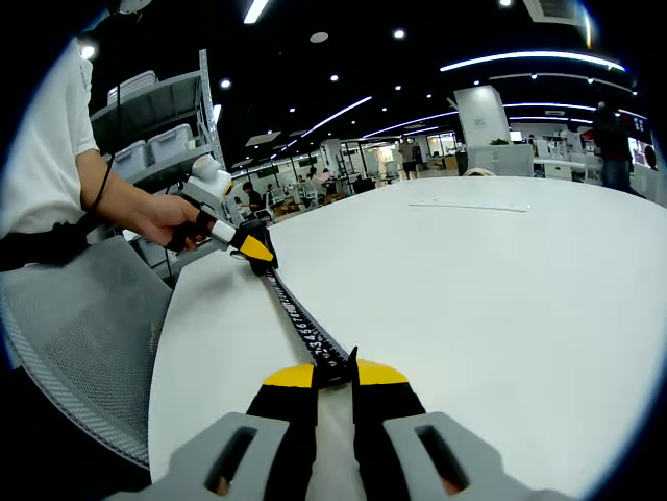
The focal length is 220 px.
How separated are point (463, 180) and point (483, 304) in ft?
2.76

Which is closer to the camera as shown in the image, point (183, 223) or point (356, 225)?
point (183, 223)

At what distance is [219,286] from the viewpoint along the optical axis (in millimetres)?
339

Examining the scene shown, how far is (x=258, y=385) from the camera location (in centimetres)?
13.0

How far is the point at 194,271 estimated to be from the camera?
0.49 m

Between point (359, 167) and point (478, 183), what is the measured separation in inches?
205.23

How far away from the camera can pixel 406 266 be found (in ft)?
0.79

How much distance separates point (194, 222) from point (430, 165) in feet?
19.74

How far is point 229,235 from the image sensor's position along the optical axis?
11.51 inches

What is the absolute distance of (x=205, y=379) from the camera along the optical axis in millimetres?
139

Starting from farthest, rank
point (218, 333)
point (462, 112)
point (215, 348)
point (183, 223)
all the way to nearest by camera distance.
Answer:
point (462, 112)
point (183, 223)
point (218, 333)
point (215, 348)

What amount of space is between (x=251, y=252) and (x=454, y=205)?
1.383ft

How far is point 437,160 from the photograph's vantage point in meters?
4.94

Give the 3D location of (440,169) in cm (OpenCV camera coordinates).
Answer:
(270.0, -230.3, 497.6)

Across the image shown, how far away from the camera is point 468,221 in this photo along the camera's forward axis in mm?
319

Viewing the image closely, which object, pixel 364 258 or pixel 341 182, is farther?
pixel 341 182

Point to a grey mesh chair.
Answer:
[74, 346]

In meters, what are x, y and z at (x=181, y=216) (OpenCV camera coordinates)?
(-0.226, -0.061, 0.262)
